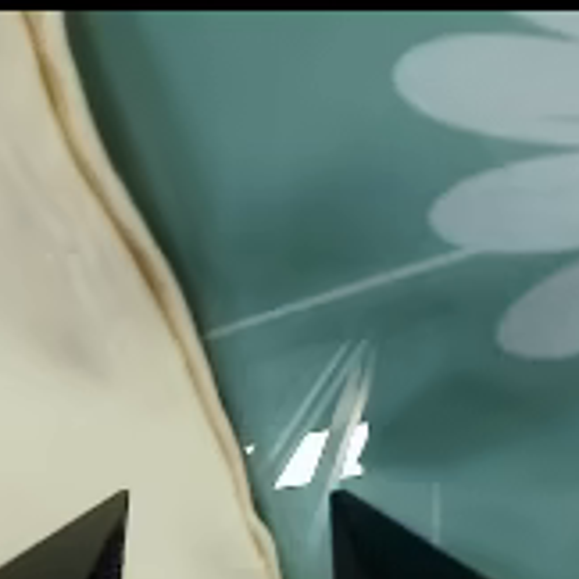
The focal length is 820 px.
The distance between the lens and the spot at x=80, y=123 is 157 millimetres.
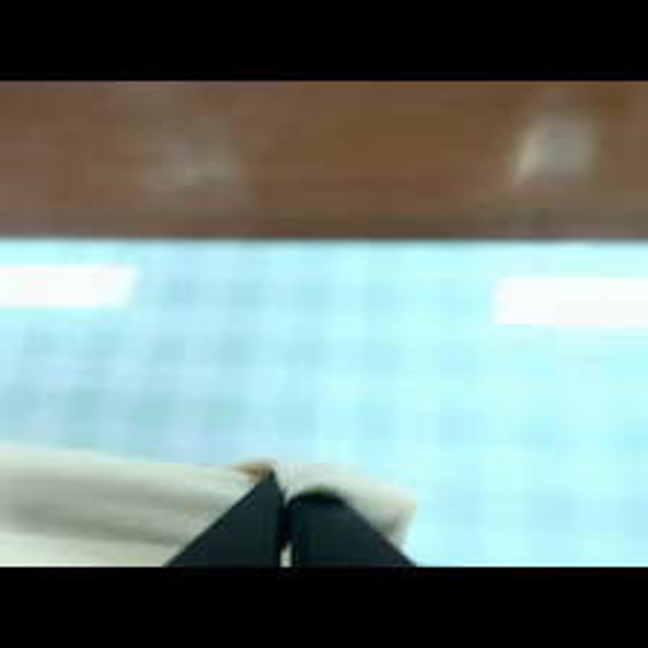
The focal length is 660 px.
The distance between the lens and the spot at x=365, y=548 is 138 millimetres.
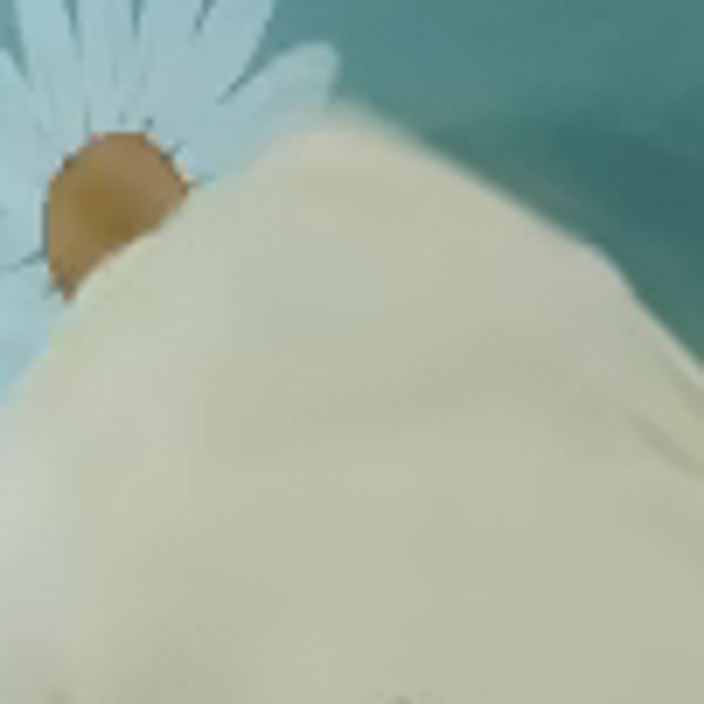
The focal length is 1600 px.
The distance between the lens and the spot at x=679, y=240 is 285 millimetres.
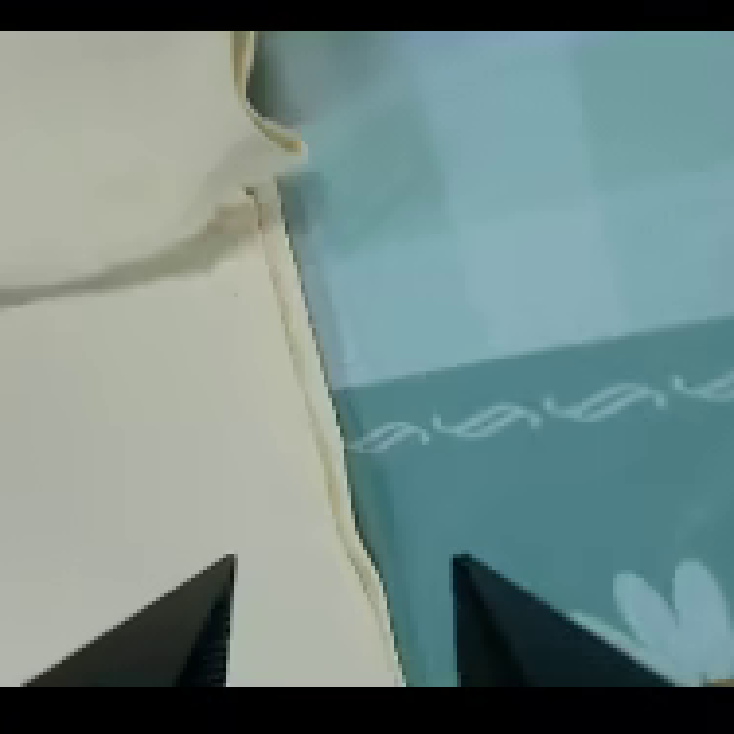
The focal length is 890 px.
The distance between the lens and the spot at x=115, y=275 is 316 millimetres.
